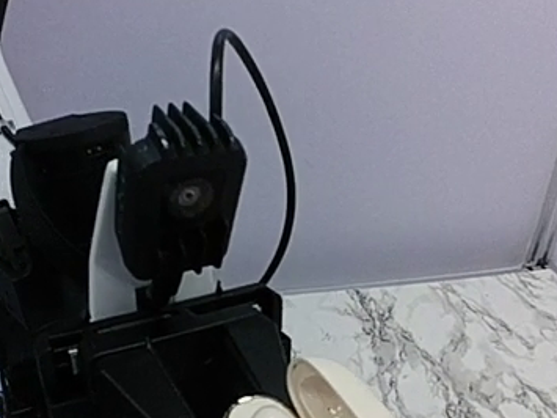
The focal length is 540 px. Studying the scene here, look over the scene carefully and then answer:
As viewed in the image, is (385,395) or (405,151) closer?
(385,395)

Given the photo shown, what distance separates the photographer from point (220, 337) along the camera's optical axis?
0.636 feet

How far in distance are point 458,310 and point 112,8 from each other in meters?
0.579

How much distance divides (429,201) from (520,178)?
0.170 meters

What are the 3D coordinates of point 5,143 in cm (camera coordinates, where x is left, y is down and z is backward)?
(18.4, -4.6, -33.3)

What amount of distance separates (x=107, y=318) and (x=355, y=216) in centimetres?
59.5

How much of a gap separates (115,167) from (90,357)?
6.4 centimetres

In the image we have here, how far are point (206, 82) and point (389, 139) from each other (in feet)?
0.852

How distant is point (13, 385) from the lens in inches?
16.64

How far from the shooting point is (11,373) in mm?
414

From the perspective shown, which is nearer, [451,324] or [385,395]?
[385,395]

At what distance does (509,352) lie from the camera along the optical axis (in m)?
0.628

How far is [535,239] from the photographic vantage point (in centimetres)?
87.4

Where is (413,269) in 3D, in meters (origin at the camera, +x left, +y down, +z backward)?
(-0.214, 0.094, -0.837)

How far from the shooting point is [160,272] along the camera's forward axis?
0.173 metres

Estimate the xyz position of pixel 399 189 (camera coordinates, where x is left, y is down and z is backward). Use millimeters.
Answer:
(-173, -28, -762)

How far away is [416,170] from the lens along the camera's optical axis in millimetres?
755

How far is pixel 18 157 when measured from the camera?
23.6 cm

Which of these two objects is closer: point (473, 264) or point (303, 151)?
point (303, 151)

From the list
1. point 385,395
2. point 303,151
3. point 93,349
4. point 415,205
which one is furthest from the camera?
point 415,205

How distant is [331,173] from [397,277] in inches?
8.89

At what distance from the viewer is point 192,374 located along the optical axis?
193 mm

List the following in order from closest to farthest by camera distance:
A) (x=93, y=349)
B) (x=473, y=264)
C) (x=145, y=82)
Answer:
(x=93, y=349) → (x=145, y=82) → (x=473, y=264)
